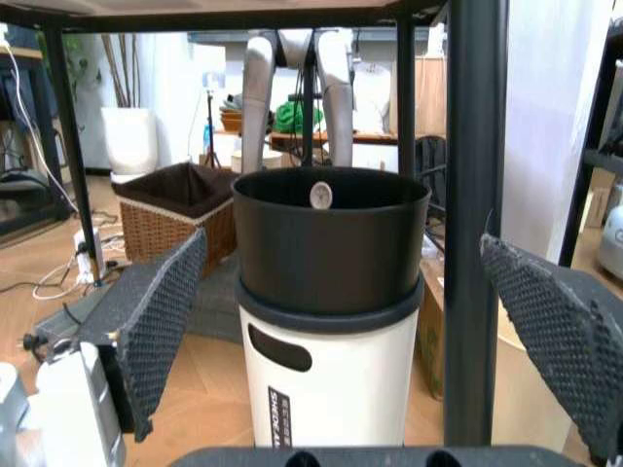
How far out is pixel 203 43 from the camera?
2544 mm

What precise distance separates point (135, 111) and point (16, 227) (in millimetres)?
1063

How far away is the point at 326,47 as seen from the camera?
3.369ft

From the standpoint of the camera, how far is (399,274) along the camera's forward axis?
29.1cm

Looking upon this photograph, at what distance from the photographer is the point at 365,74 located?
244.7cm

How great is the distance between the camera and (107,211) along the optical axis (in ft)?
7.11

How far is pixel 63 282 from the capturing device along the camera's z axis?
1.33m

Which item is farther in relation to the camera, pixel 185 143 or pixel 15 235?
pixel 185 143

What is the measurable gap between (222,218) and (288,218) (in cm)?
97.1

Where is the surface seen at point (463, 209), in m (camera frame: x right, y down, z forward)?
(0.130, -0.016, 0.263)

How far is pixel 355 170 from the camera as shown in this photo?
0.46 metres

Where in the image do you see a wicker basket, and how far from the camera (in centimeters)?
(180, 209), 103.8 centimeters

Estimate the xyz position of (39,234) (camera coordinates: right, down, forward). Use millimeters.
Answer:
(-1539, 1, 1779)

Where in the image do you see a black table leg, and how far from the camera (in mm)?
(475, 215), 259 mm

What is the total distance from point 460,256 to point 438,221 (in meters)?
1.81

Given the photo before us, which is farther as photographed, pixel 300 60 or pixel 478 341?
pixel 300 60

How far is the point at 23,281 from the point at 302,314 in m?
1.61

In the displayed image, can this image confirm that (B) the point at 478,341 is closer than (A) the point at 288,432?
Yes

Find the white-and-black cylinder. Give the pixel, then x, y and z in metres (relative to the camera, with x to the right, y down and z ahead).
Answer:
(331,302), at (0.020, 0.045, 0.280)

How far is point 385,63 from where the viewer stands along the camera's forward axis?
8.140 feet
